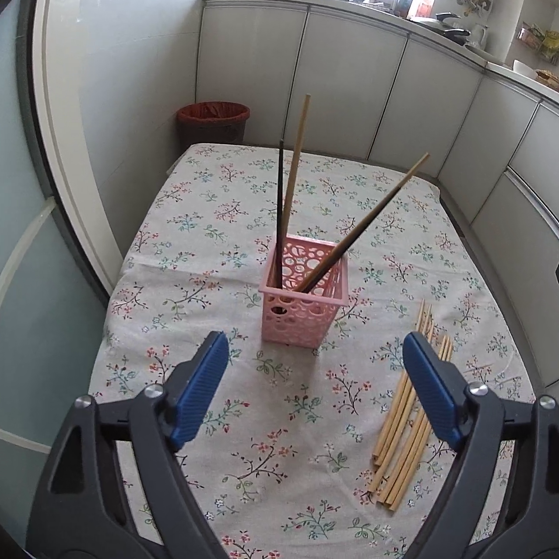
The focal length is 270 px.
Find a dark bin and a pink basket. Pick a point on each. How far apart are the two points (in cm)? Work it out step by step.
Dark bin: at (216, 121), depth ~ 70.8 cm
Pink basket: at (300, 321), depth ~ 25.5 cm
Gap across the image ~ 57.8 cm
Depth gap = 70.8 - 25.5 = 45.3 cm
Total distance = sqrt(gap across the image**2 + depth gap**2) = sqrt(57.8**2 + 45.3**2) = 73.4 cm
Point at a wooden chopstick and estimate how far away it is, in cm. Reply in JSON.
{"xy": [310, 281], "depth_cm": 27.8}
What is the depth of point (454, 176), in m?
1.110
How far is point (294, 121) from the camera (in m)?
1.005
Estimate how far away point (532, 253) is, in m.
0.674
